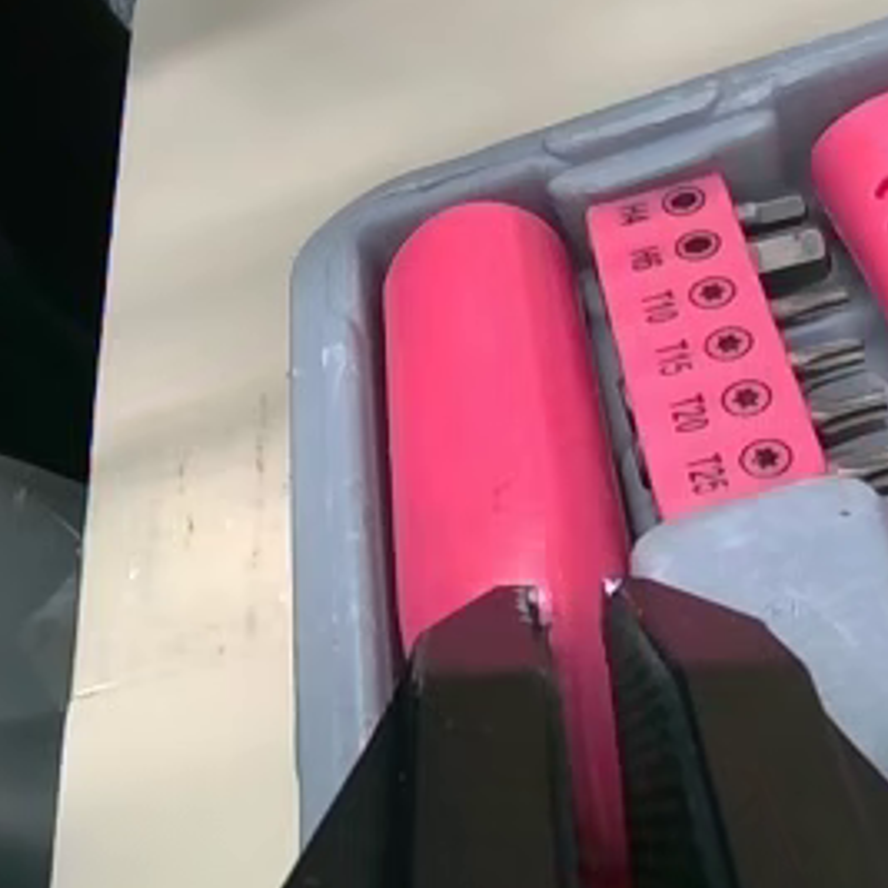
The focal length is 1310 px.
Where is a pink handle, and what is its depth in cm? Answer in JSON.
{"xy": [493, 483], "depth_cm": 12.3}
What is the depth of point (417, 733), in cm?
7.5
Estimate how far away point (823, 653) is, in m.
0.11
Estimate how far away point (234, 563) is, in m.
0.16
